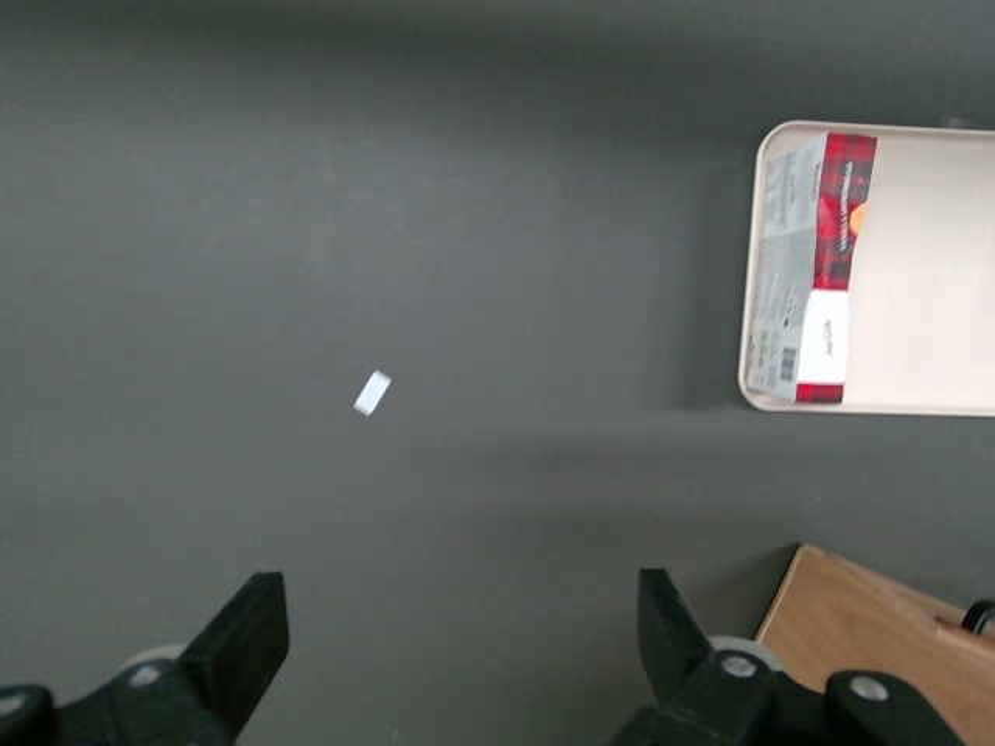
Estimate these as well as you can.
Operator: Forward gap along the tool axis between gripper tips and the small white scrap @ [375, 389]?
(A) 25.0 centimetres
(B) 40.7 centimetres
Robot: (B) 40.7 centimetres
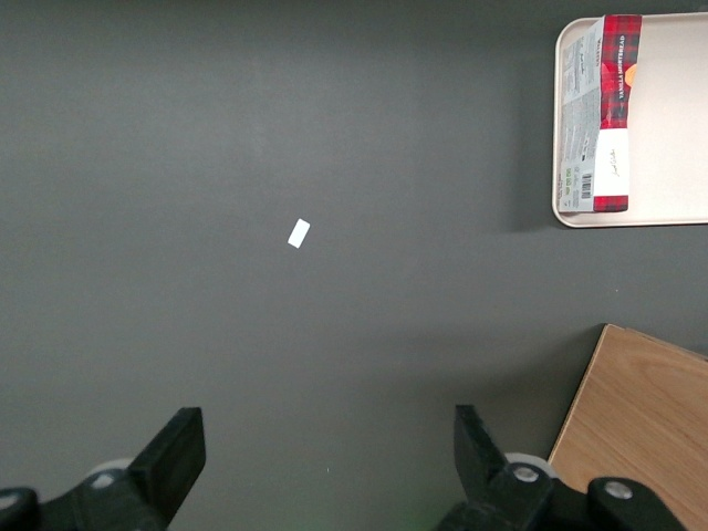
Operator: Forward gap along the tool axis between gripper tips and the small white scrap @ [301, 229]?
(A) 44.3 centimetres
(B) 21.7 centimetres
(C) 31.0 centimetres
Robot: (A) 44.3 centimetres
